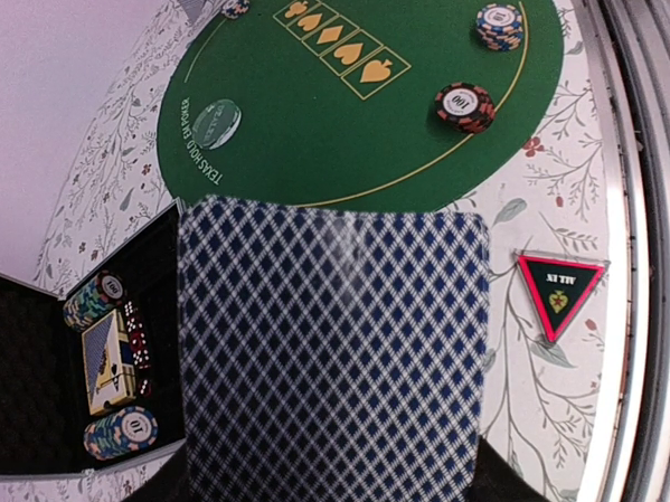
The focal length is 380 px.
Estimate the distance from the camera to the point at (x=223, y=475). Use centimetres. A rough figure will do. Answer in a sentence. From the look of it, the point at (x=223, y=475) is 6 cm from the camera.
Estimate the distance from the camera to the point at (x=464, y=335). Use centimetres. A rough figure will do. Answer in a sentence. The camera sees the point at (x=464, y=335) at a depth of 7 cm.
So how far away from us is the point at (x=128, y=2) in this picture in centimetres? A rough figure will do. Answer in a sentence. The range from the camera to the point at (x=128, y=2) is 55 cm.
In this picture, how far from the camera is the point at (x=332, y=387) in centimetres? A rough figure will do. Answer in a sentence. The distance from the camera to the point at (x=332, y=387) is 6 cm.
Which is more close to camera, the point at (x=471, y=301) or the point at (x=426, y=177)? Answer in a sentence. Checking the point at (x=471, y=301) against the point at (x=426, y=177), the one with less depth is the point at (x=471, y=301).
